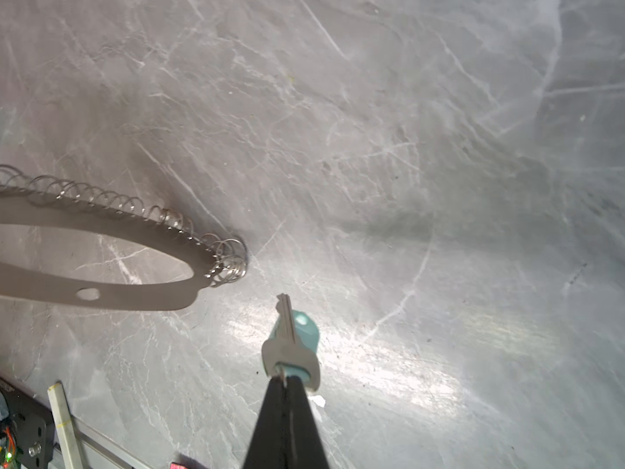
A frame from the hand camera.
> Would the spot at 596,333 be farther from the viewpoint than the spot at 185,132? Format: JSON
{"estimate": false}
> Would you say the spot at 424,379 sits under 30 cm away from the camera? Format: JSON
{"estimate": true}
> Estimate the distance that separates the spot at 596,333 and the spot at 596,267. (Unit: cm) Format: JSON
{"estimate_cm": 3.2}
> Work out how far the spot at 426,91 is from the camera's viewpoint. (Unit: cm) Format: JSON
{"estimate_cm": 18.4}
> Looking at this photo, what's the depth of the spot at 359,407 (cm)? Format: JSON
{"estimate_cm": 20.7}
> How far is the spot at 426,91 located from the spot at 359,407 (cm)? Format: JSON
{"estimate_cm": 19.7}
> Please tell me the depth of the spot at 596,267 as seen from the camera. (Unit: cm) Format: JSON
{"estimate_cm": 16.7}
